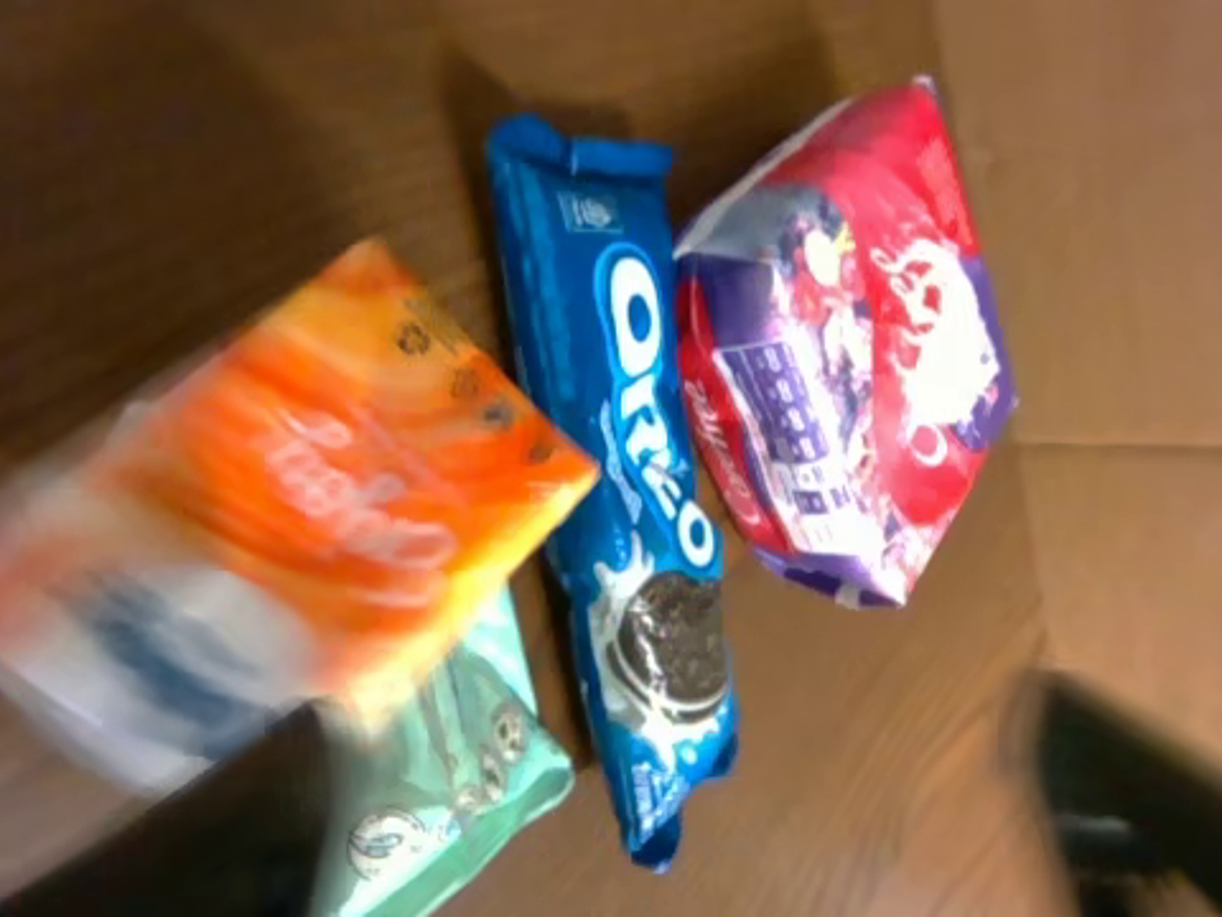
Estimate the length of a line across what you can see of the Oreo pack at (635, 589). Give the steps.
Actual span ≈ 19.3 cm
Edges: (577, 137), (671, 860)
Span in the image = √((671 − 577)² + (860 − 137)²) = 729 px
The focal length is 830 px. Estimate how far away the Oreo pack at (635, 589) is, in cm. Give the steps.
Distance from the camera = focal length × actual span / span in the image = 830 × 19.3 / 729 = 22.0 cm
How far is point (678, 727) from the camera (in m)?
0.215
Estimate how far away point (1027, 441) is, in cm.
45.7
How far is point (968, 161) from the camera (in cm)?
41.0
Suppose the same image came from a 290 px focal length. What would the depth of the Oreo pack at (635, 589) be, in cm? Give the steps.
Distance from the camera = focal length × actual span / span in the image = 290 × 19.3 / 729 = 7.7 cm
